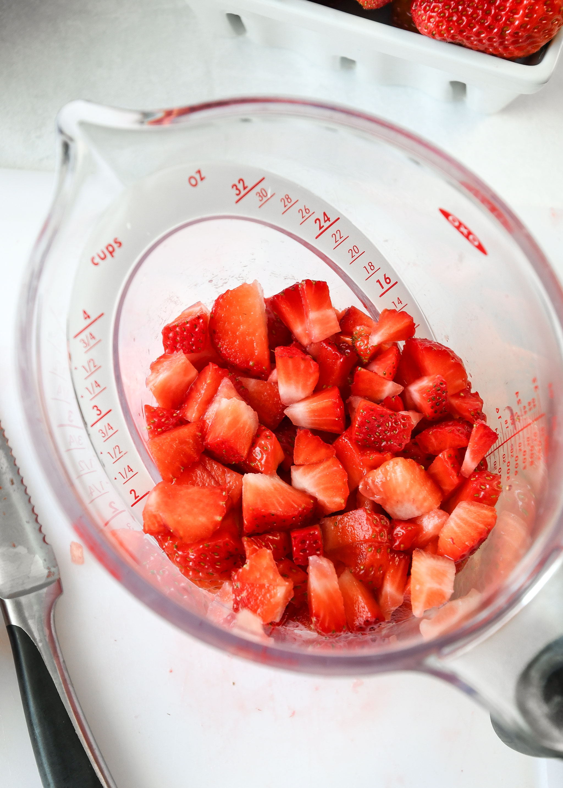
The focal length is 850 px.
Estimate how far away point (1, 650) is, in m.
0.284
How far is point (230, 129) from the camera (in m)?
0.253
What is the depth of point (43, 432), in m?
0.239
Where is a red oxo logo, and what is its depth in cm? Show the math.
Location: (464, 230)
Opposite edges: (440, 208), (486, 252)
Size in pixels = √((486 − 440)² + (252 − 208)²) = 64 px
Actual size ≈ 2.0 cm
Depth = focal length × actual size / size in pixels = 850 × 2.0 / 64 = 26.6 cm
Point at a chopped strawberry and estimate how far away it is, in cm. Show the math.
Location: (242, 329)
Opposite edges: (234, 288), (252, 376)
Size in pixels = √((252 − 234)² + (376 − 288)²) = 90 px
Actual size ≈ 2.8 cm
Depth = focal length × actual size / size in pixels = 850 × 2.8 / 90 = 26.4 cm
